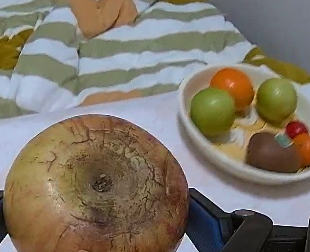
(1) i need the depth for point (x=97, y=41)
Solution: about 89.1 cm
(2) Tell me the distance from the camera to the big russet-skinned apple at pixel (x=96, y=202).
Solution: about 11.6 cm
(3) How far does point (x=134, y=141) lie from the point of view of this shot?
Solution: about 13.2 cm
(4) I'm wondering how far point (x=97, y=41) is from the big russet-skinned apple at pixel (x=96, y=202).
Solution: about 82.1 cm
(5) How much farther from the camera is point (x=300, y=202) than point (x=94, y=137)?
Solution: about 23.8 cm
